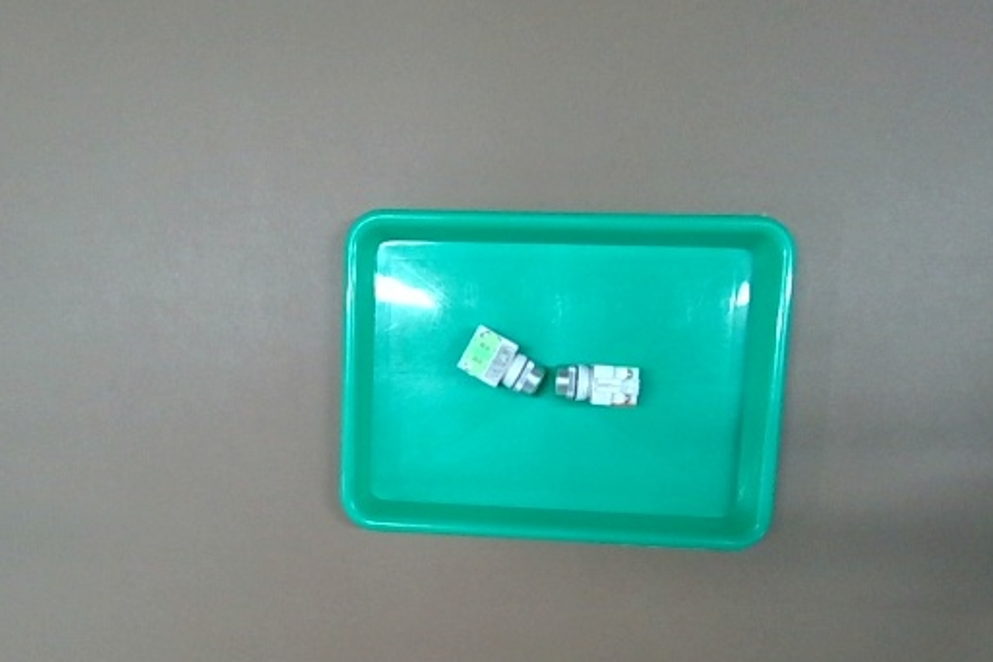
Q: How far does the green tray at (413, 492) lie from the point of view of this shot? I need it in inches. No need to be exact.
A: 25 inches
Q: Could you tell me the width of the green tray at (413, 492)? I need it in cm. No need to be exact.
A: 34 centimeters
